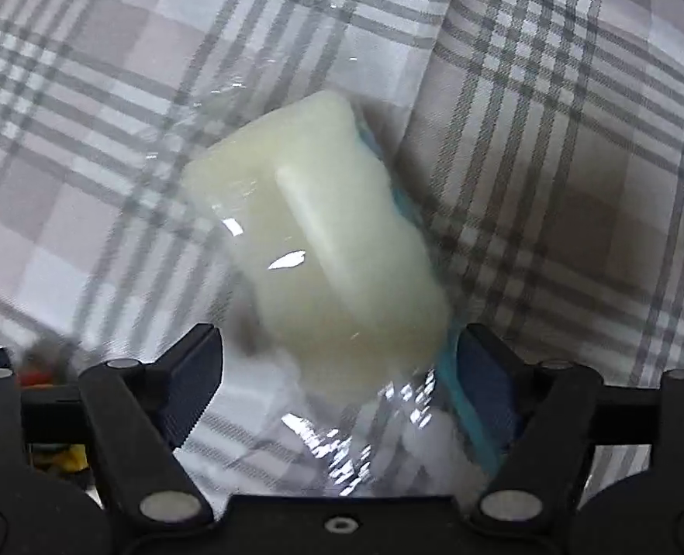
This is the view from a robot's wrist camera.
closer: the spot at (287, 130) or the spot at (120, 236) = spot at (287, 130)
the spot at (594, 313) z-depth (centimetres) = 19
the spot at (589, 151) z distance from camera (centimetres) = 19
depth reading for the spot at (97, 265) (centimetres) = 18
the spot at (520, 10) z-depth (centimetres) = 20
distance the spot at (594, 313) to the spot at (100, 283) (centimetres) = 17
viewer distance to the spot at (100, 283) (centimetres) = 18
